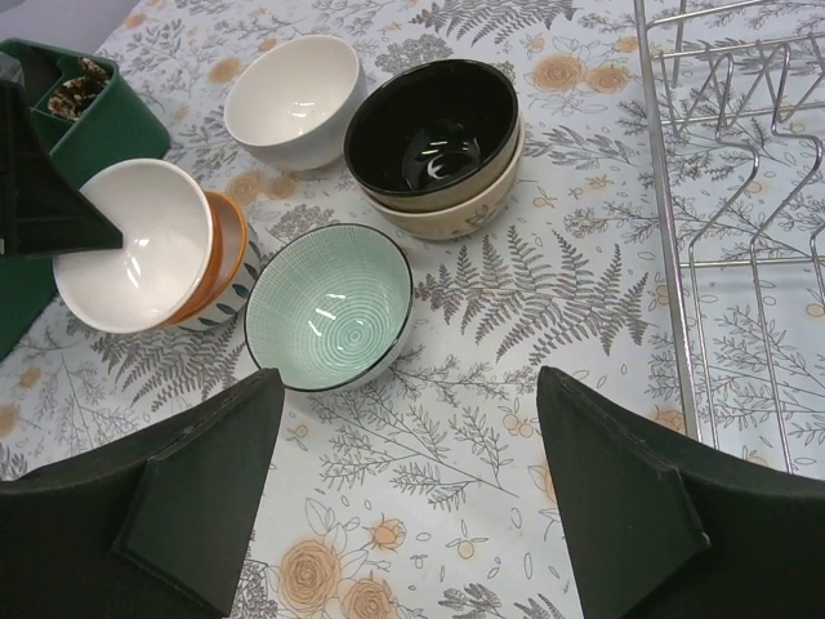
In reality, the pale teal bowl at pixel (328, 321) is 10.4 cm wide.
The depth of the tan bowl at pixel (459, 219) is 31.6 cm.
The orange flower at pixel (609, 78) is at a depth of 39.1 cm.
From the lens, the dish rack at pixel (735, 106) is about 35.0 cm away.
